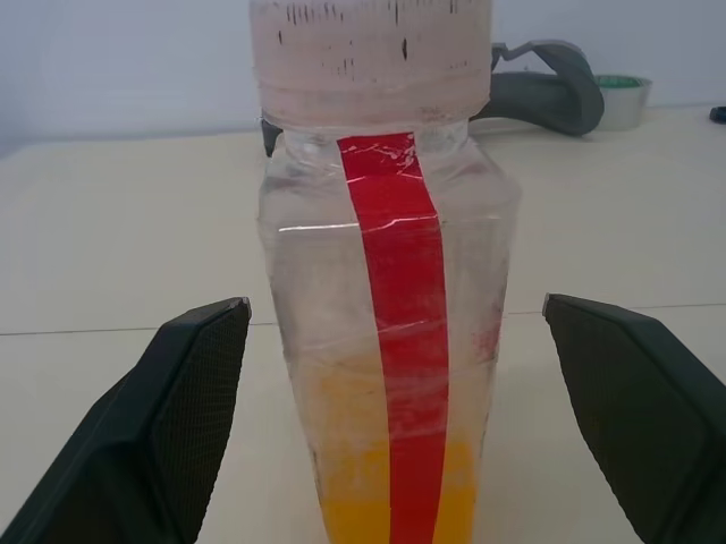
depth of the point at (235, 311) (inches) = 3.5
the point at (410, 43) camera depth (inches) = 2.5
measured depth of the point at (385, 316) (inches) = 3.0
